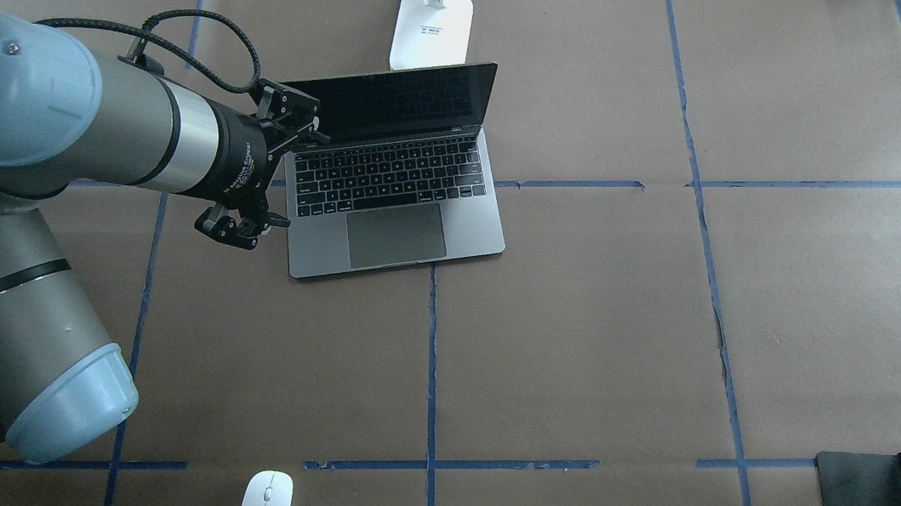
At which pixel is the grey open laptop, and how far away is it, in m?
(382, 168), 0.895 m
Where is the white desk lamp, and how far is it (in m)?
(432, 25), 0.970 m
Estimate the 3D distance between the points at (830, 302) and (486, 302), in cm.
48.4
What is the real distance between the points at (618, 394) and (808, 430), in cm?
25.0
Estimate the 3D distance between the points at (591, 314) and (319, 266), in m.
0.39
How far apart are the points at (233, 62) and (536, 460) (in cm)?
76.8
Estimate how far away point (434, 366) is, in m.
0.80
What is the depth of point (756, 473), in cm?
75.8
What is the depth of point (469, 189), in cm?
89.0
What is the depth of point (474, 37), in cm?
99.3
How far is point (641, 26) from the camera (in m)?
1.01
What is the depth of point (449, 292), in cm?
83.7
